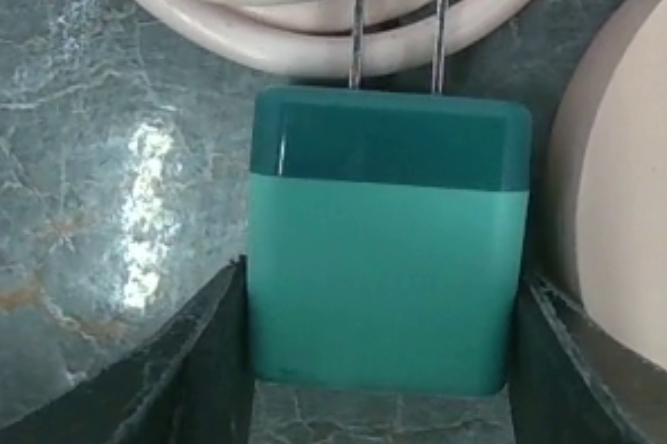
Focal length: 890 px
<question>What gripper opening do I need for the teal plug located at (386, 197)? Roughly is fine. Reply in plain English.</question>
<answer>To grasp the teal plug located at (386, 197), the gripper must open about 40 millimeters.</answer>
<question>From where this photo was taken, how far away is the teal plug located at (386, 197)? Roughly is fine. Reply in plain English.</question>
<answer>The range from the camera to the teal plug located at (386, 197) is 129 millimeters.</answer>
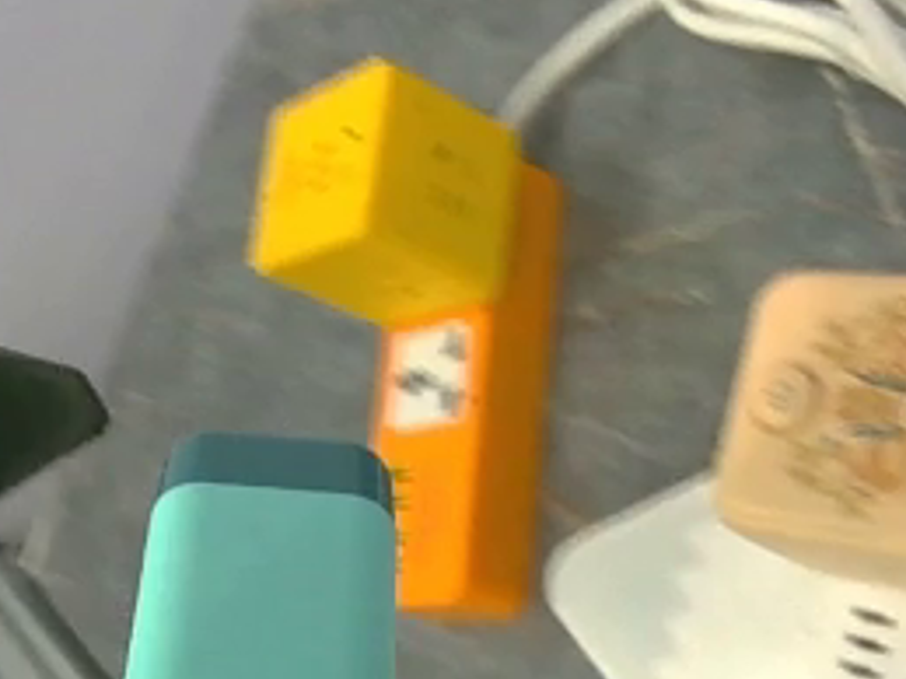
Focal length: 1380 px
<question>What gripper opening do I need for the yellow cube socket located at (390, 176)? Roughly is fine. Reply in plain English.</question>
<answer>To grasp the yellow cube socket located at (390, 176), the gripper must open about 82 millimeters.</answer>
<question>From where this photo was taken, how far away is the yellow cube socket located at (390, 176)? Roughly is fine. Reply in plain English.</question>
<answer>The range from the camera to the yellow cube socket located at (390, 176) is 413 millimeters.</answer>
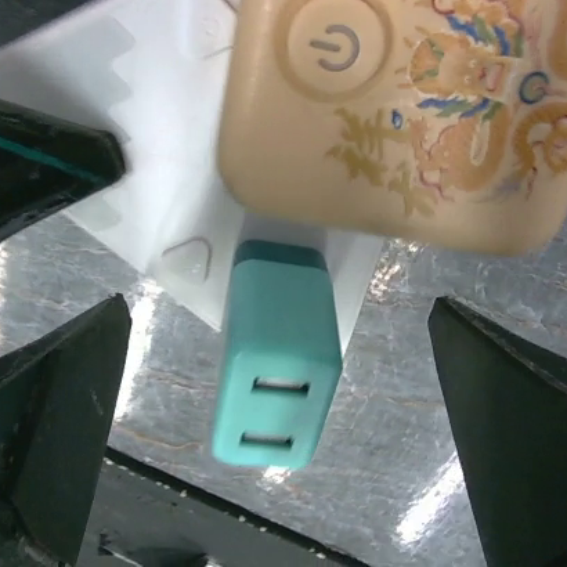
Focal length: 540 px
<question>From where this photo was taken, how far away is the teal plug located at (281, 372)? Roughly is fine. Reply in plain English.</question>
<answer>The range from the camera to the teal plug located at (281, 372) is 120 millimeters.</answer>
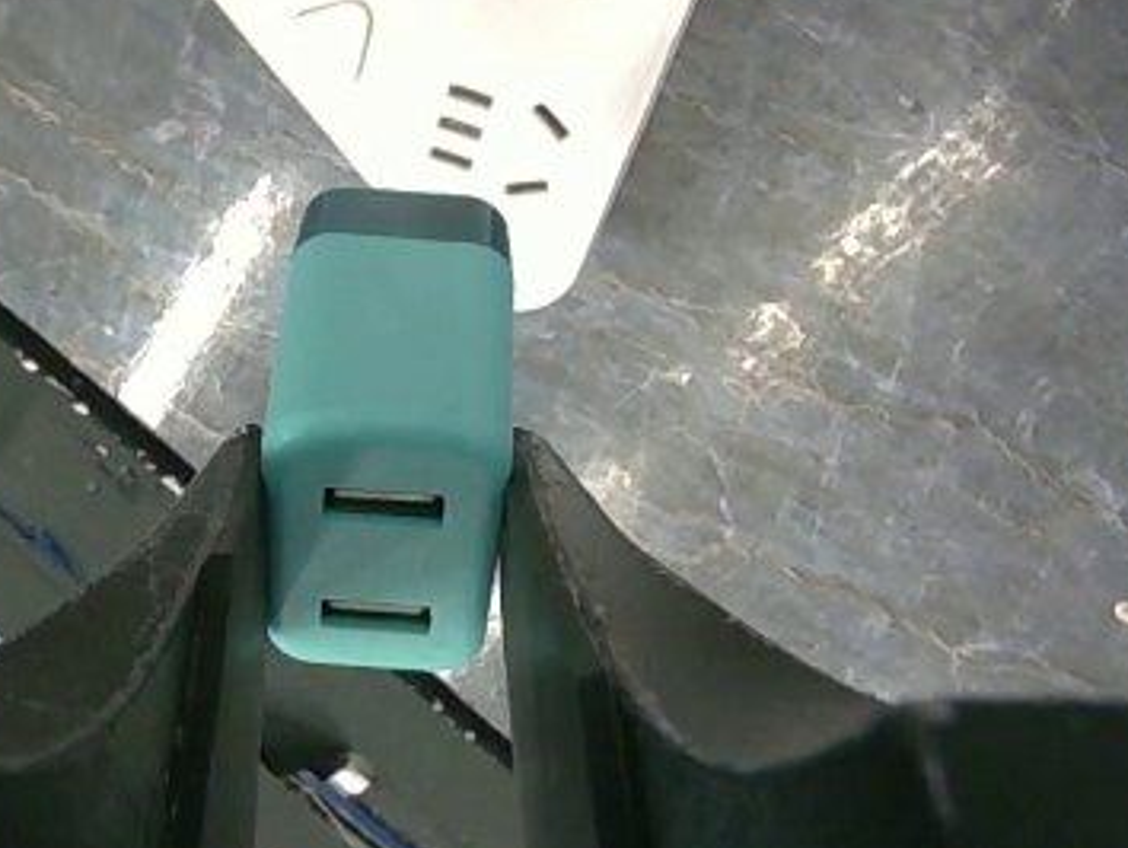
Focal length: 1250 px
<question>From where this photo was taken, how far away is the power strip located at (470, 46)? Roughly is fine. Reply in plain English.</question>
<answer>The range from the camera to the power strip located at (470, 46) is 206 millimeters.</answer>
